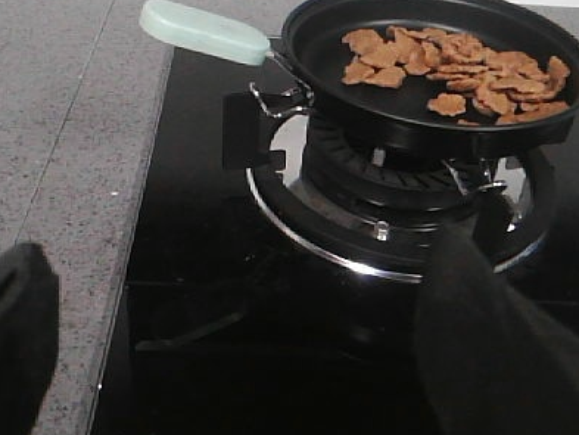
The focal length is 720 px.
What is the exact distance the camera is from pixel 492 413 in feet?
0.321

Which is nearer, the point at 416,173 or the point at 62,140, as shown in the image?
the point at 416,173

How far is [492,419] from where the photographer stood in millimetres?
98

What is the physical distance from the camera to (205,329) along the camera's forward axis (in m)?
0.340

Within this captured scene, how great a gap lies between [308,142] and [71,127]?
0.157 metres

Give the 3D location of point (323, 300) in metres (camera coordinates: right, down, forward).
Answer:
(0.016, 0.040, 0.359)

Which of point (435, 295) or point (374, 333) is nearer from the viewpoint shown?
point (435, 295)

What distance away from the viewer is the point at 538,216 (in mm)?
404

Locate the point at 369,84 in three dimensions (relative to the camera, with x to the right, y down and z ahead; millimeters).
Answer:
(44, -73, 395)

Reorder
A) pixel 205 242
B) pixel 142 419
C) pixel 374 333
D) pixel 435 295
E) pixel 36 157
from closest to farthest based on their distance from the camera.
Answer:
pixel 435 295
pixel 142 419
pixel 374 333
pixel 205 242
pixel 36 157

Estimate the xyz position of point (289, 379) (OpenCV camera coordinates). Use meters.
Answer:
(0.000, 0.070, 0.325)

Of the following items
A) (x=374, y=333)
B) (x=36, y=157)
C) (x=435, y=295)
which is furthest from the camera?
(x=36, y=157)

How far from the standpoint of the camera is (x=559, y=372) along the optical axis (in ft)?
0.280

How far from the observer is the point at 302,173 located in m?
0.415

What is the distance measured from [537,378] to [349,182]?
11.78 inches

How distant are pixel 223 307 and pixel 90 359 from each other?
6.5 centimetres

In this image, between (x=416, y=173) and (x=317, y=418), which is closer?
(x=317, y=418)

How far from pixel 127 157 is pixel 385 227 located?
164mm

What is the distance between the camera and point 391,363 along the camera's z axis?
1.100 ft

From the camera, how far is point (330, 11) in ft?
1.420

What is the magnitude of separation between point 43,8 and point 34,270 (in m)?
0.528

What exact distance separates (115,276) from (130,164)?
9.1 cm

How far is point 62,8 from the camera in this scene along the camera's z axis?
1.882 feet
